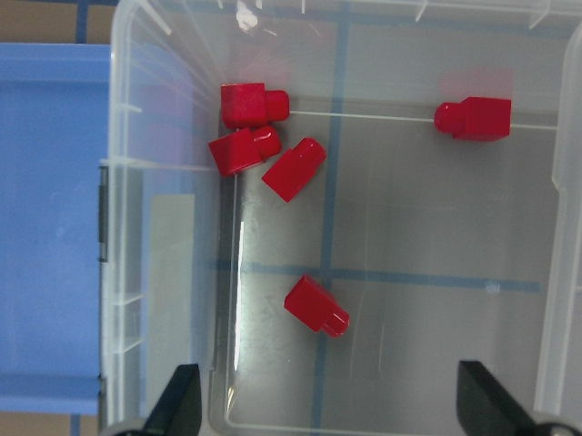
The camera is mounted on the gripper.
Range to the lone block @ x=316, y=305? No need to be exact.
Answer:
Roughly 37 cm.
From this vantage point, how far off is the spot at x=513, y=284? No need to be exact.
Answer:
Roughly 40 cm.
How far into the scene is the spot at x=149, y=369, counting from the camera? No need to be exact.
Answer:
Roughly 27 cm.
